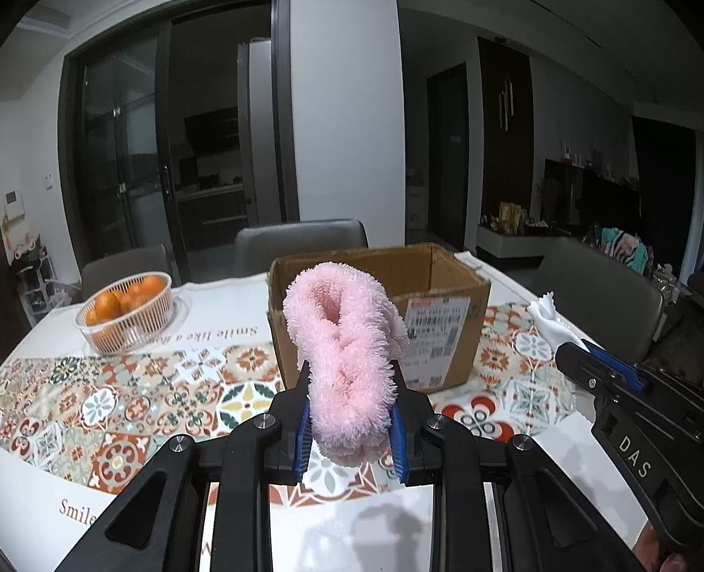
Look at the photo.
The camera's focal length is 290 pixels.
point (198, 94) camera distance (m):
2.515
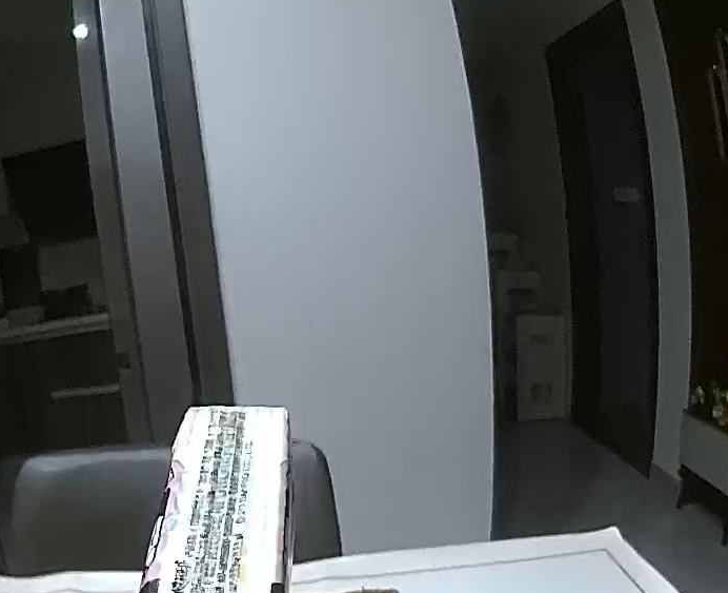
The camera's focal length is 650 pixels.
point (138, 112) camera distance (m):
1.467
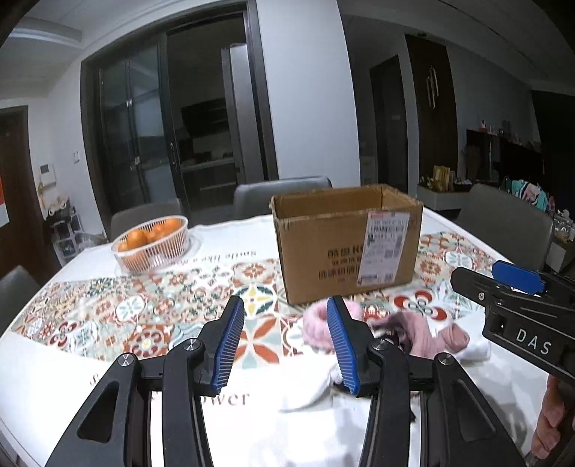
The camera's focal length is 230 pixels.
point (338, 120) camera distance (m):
1.413
